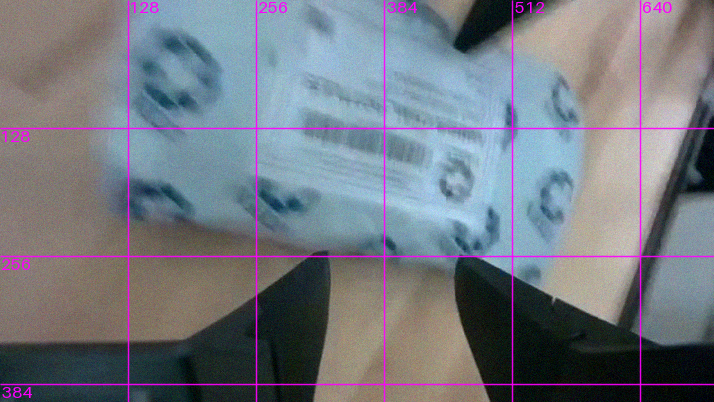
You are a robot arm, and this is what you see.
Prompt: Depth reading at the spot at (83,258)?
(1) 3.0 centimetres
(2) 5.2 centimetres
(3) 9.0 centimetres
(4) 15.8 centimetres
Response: 4

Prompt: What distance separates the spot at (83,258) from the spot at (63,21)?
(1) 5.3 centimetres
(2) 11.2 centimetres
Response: 2

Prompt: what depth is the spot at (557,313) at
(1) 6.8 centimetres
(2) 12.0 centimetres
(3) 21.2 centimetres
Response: 1

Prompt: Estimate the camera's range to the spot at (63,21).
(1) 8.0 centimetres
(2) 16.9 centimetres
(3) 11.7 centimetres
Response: 2

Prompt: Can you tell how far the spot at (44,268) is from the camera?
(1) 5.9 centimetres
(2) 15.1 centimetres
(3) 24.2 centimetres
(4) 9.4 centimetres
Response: 2

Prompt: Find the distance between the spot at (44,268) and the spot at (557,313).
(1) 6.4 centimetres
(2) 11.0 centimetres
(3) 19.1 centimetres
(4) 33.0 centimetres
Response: 3

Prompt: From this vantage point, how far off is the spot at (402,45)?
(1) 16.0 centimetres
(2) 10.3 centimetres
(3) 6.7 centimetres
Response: 1

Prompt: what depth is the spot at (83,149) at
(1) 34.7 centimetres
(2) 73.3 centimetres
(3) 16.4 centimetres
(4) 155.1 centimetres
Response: 3

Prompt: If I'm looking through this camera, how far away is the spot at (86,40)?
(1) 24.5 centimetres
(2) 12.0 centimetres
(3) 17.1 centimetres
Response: 3

